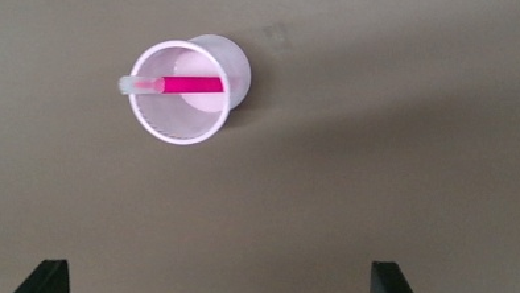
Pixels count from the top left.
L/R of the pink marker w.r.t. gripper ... left
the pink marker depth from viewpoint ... 424 mm
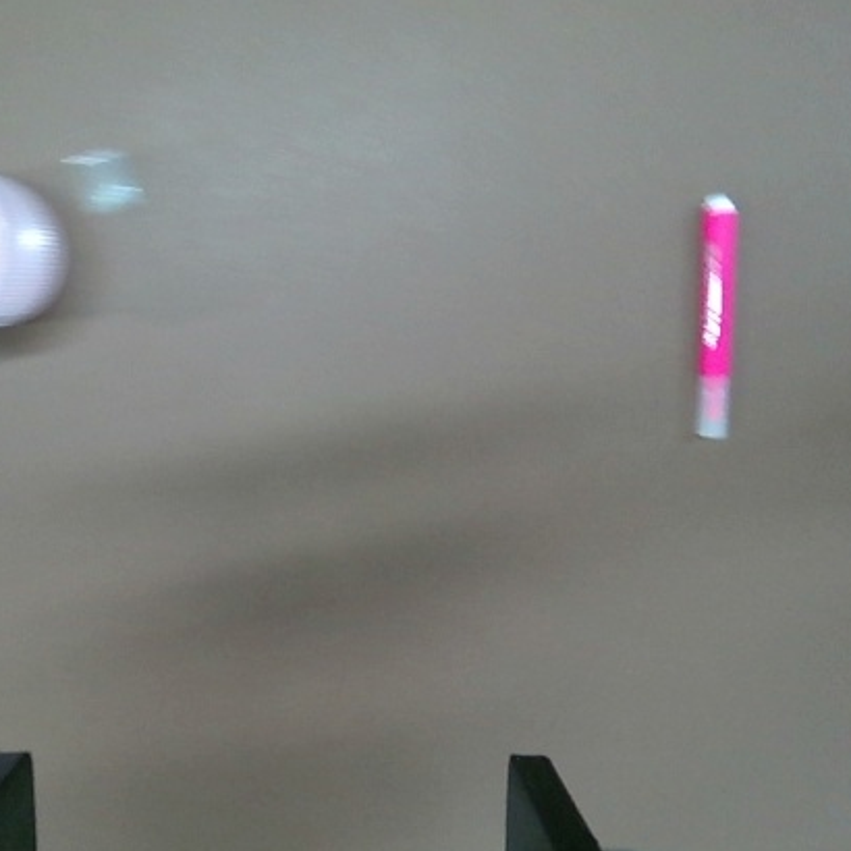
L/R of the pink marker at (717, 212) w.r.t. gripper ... right
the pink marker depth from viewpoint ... 432 mm
